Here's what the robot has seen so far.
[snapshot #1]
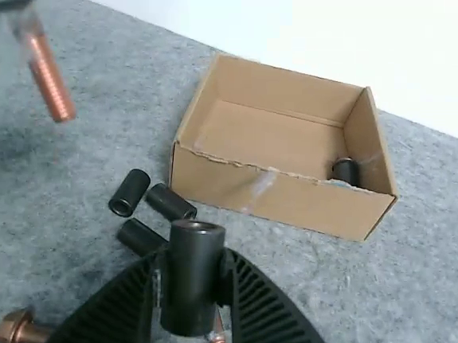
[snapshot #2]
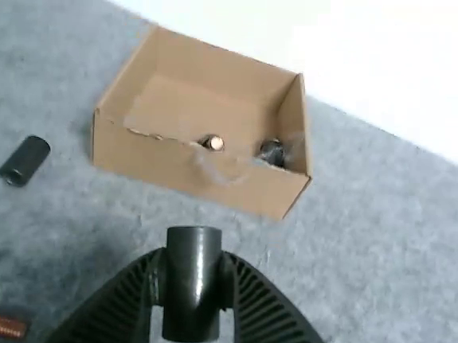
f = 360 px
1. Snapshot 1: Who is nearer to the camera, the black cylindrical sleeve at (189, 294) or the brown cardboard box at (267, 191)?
the black cylindrical sleeve
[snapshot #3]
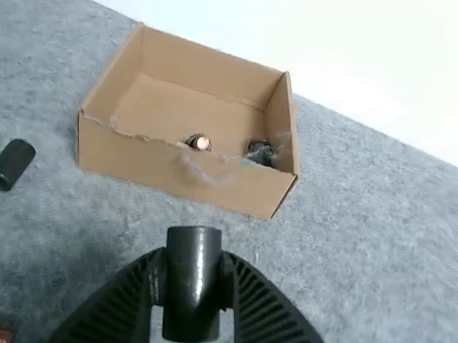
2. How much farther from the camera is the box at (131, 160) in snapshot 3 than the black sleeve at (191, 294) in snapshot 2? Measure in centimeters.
12.8 cm
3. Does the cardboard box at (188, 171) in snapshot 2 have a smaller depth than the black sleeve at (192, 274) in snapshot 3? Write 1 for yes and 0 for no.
0
